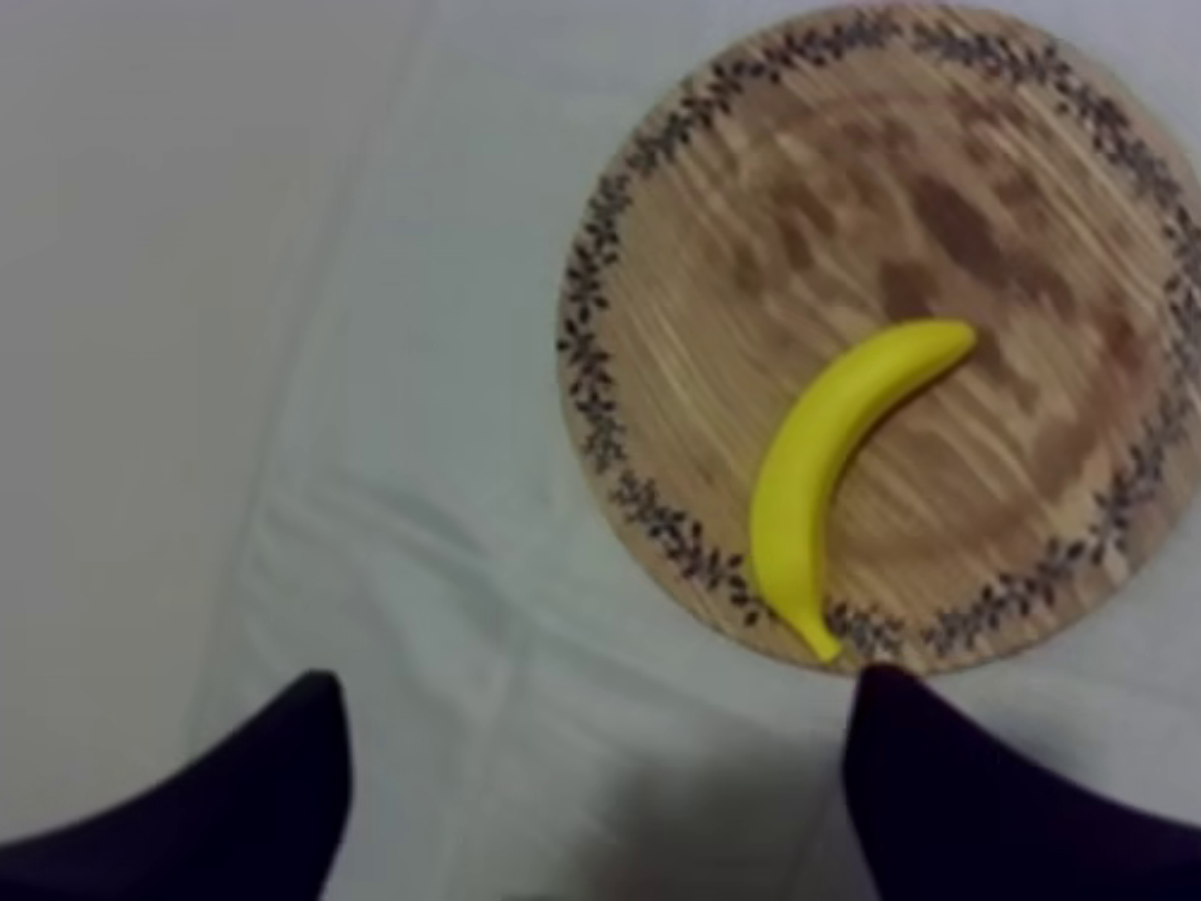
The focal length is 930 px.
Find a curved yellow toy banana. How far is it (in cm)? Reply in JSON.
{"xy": [892, 365], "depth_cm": 39.5}
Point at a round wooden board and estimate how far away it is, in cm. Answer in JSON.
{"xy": [900, 166], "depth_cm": 41.1}
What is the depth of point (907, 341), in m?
0.39
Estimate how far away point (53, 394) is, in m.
0.48
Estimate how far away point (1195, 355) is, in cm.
33.6
